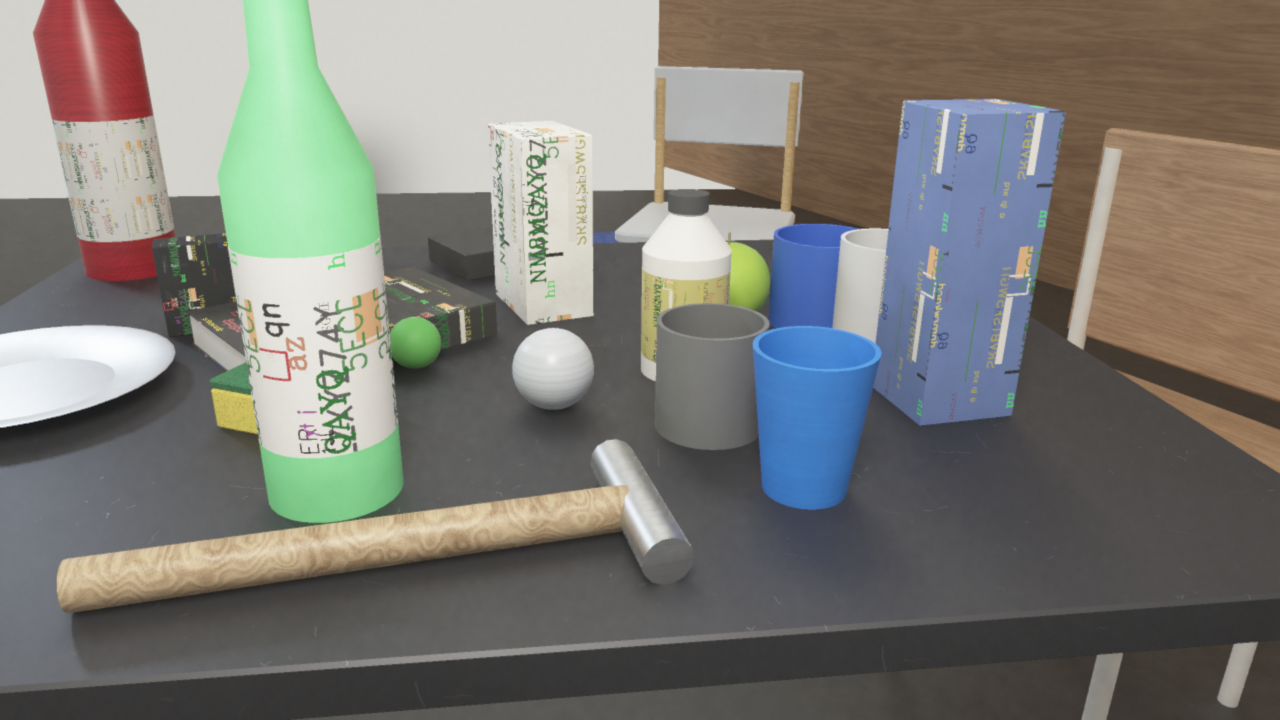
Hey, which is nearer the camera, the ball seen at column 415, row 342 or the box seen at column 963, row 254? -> the box
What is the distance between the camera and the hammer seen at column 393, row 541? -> about 454mm
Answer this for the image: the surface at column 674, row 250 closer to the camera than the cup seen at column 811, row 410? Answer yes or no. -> no
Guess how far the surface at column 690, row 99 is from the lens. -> about 2623mm
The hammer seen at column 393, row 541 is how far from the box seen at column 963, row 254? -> about 388mm
